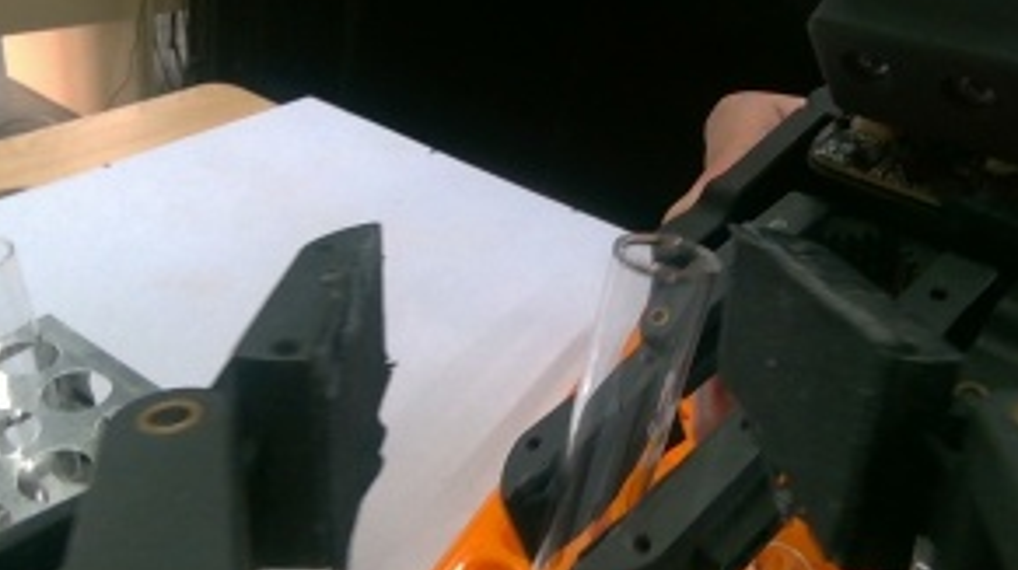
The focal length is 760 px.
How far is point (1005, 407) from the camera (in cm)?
6.7
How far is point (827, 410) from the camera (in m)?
0.08
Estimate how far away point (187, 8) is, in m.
1.43
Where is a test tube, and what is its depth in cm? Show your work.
Pixel: (662, 267)
Opposite edges: (566, 456), (650, 478)
Span in the image = √((650 − 566)² + (478 − 456)²) = 87 px
Real span ≈ 1.3 cm
Depth = focal length × real span ÷ span in the image = 760 × 1.3 ÷ 87 = 11.4 cm
